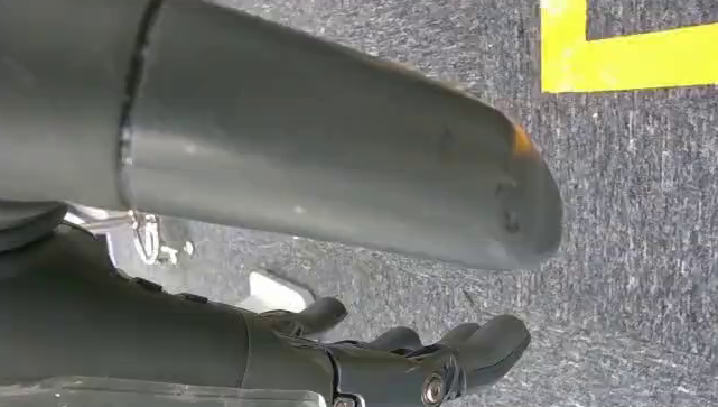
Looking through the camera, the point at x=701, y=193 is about 499 millimetres away.
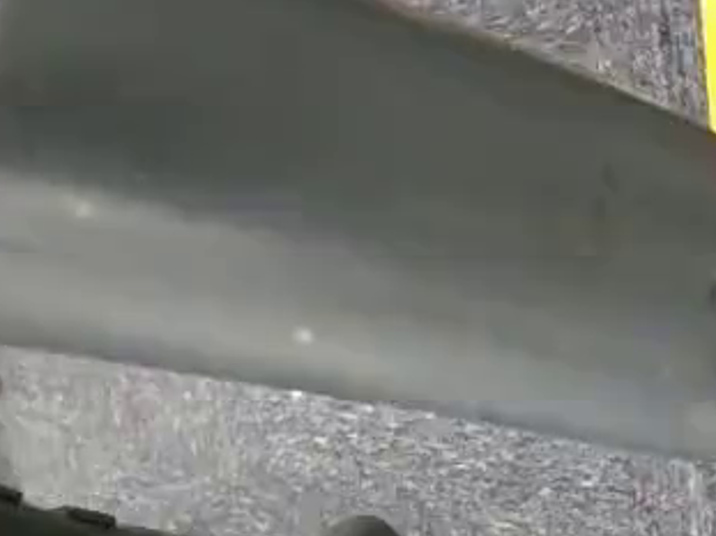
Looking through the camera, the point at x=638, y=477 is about 739 millimetres away.
